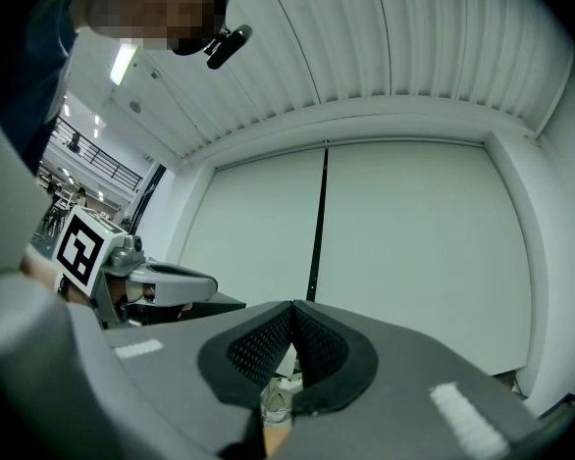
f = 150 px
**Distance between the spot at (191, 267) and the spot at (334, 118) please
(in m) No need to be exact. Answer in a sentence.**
The distance of the spot at (191, 267) from the spot at (334, 118) is about 2.2 metres.

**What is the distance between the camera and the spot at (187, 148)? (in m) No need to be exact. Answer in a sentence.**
Relative to the camera, the spot at (187, 148) sits at a depth of 2.2 metres.

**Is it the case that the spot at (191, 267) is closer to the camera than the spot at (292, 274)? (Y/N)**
N

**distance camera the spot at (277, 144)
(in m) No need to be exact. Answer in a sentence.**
Measured from the camera, the spot at (277, 144) is 1.6 metres away.

